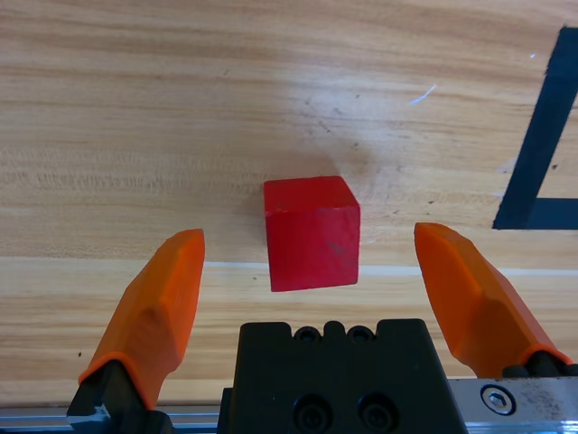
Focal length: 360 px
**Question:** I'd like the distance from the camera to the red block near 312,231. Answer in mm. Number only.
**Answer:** 149

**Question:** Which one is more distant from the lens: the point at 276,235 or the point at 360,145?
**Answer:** point at 360,145

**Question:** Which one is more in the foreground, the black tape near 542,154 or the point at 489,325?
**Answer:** point at 489,325

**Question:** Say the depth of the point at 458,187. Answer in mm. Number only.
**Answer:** 191

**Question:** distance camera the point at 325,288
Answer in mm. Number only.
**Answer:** 213

